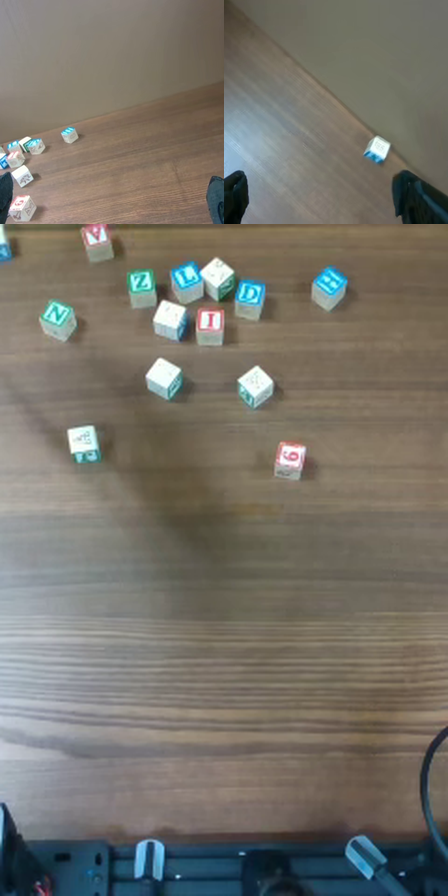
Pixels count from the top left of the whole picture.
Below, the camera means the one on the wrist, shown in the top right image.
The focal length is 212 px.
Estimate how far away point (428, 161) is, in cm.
35.8
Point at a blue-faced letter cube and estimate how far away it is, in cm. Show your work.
Location: (377, 149)
Edge pixels: (371, 159), (384, 138)
Apparent size = √((384 − 371)² + (159 − 138)²) = 25 px
Real size ≈ 4.4 cm
Depth = focal length × real size / apparent size = 212 × 4.4 / 25 = 37.3 cm
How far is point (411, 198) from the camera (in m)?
0.08
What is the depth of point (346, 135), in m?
0.40
